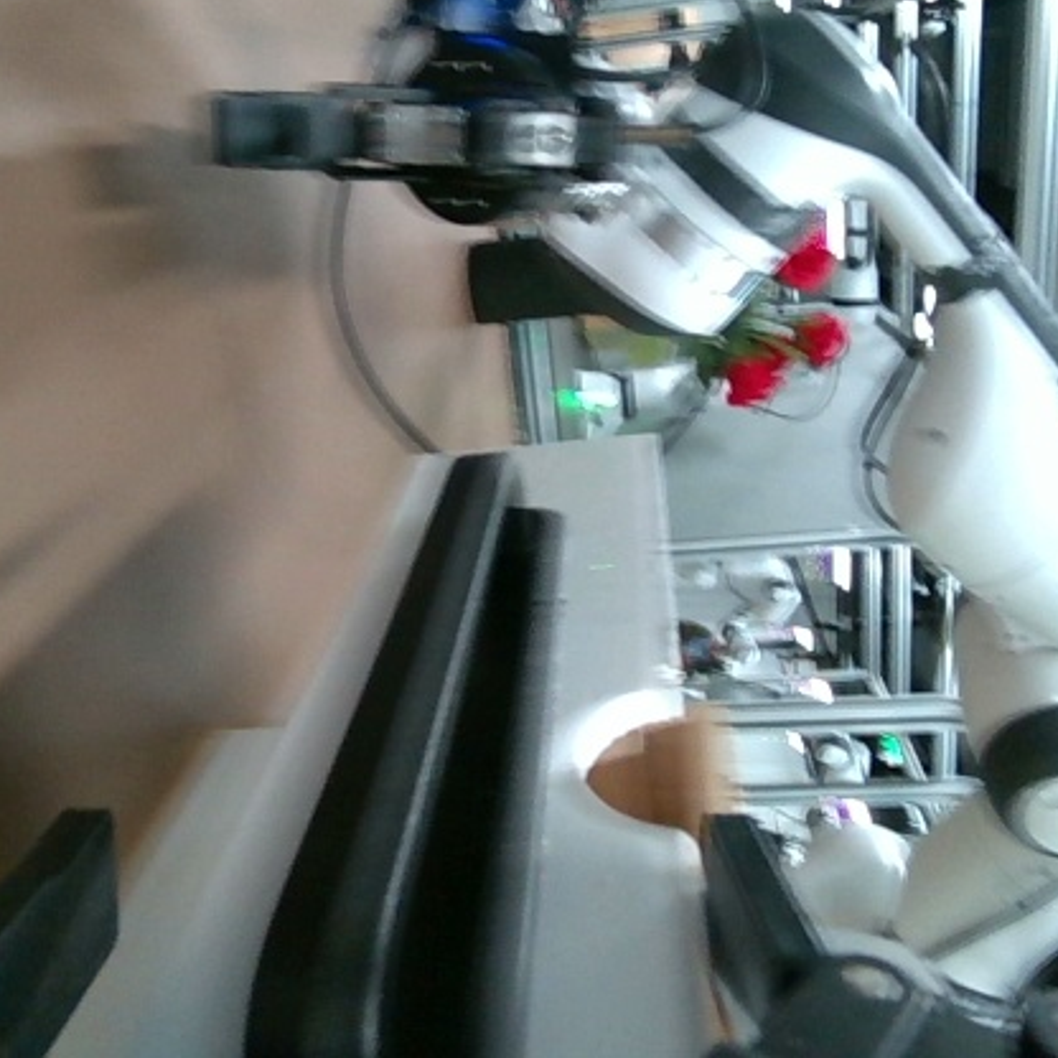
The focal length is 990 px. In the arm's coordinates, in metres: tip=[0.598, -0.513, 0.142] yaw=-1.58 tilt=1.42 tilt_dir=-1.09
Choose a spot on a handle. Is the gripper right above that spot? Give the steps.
Handle: at (418, 802)
Going straight down, the gripper lands at: (397, 832)
Error right in the picture ≈ 0.003 m
Error up in the picture ≈ 0.004 m
Picture right, in the arm's axes = (cos(yaw), sin(yaw)) = (cos(-1.58), sin(-1.58)) = (-0.009, -1.000)
Picture up, in the arm's axes = (-sin(yaw), cos(yaw)) = (1.000, -0.009)
Move = error right × picture right + error up × picture up = 0.003 × (-0.009, -1.000) + 0.004 × (1.000, -0.009) = (0.004, -0.003) m
New position = tip + move = (0.598, -0.513) + (0.004, -0.003) = (0.602, -0.516) m
Length of the move = √(0.004² + (-0.003)²) = 0.005 m
Lined up (within 0.02 m)? 0.005 < 0.02, so yes
